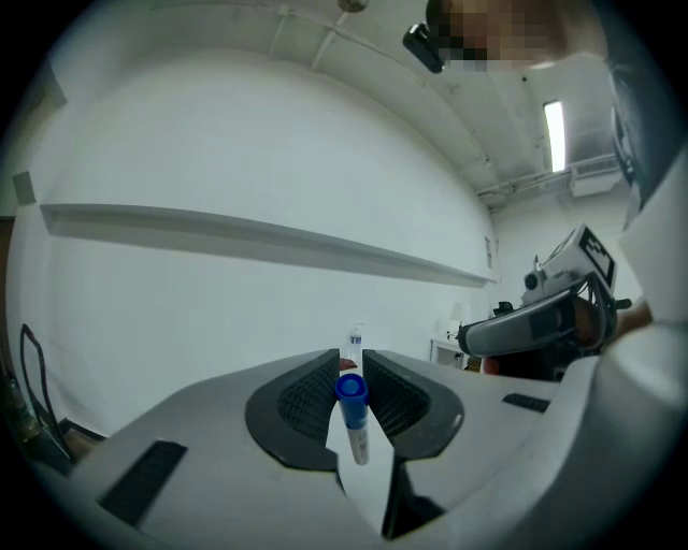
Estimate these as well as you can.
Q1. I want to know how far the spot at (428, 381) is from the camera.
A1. approximately 6.5 cm

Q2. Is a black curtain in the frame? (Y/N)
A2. N

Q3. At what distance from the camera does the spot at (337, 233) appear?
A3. approximately 75.4 cm

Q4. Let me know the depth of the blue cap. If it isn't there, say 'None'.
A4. approximately 9.5 cm

